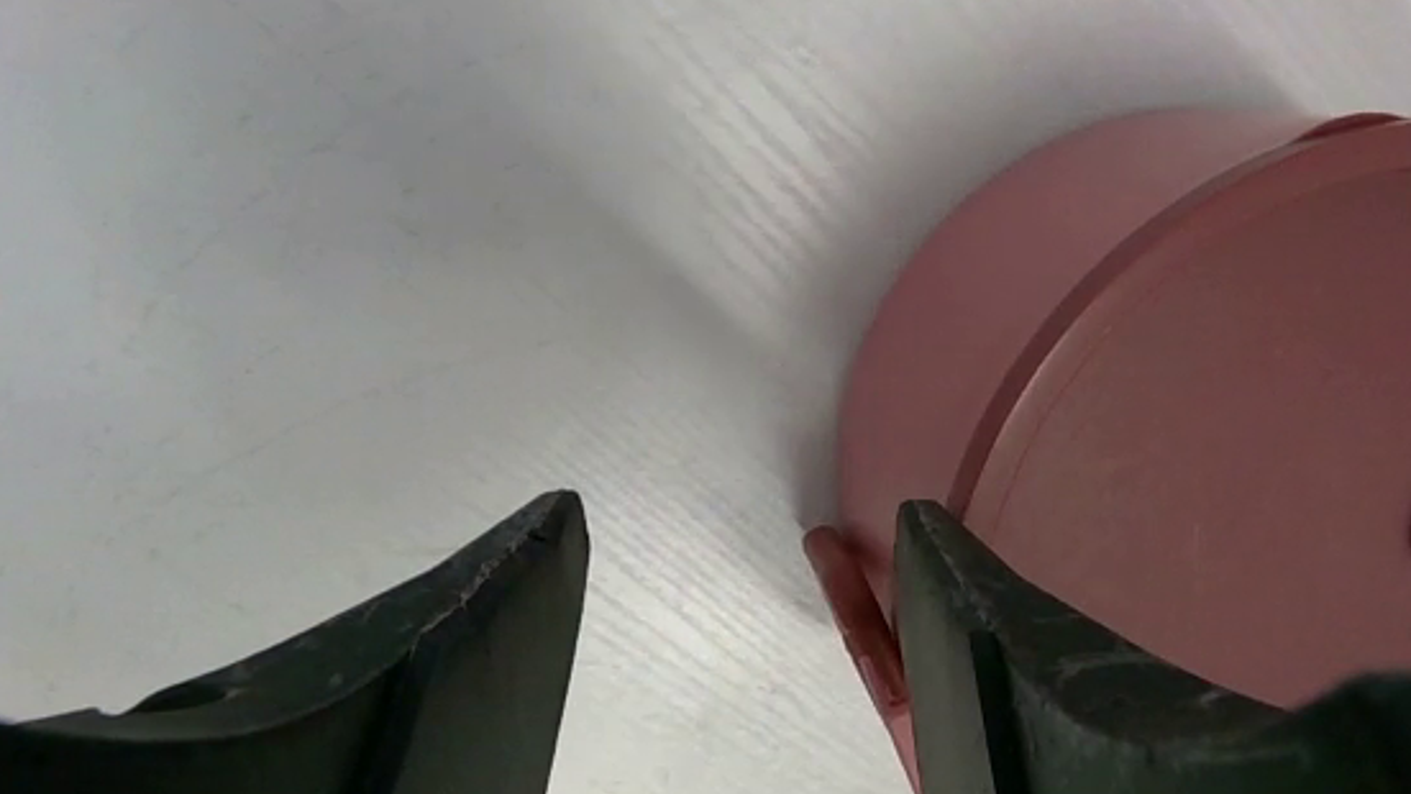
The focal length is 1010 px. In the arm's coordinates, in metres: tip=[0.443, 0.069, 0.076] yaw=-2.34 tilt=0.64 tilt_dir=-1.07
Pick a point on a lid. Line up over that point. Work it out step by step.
Lid: at (1358, 331)
Where the gripper would land: (683, 409)
Gap right in the picture ≈ 0.095 m
Gap up in the picture ≈ 0.027 m
Picture right, in the arm's axes = (cos(yaw), sin(yaw)) = (cos(-2.34), sin(-2.34)) = (-0.696, -0.718)
Picture up, in the arm's axes = (-sin(yaw), cos(yaw)) = (0.718, -0.696)
Move = gap right × picture right + gap up × picture up = 0.095 × (-0.696, -0.718) + 0.027 × (0.718, -0.696) = (-0.047, -0.087) m
New position = tip + move = (0.443, 0.069) + (-0.047, -0.087) = (0.396, -0.018) m
Length of the move = √((-0.047)² + (-0.087)²) = 0.099 m
Lined up before the move (within 0.02 m)? 0.099 ≥ 0.02, so no
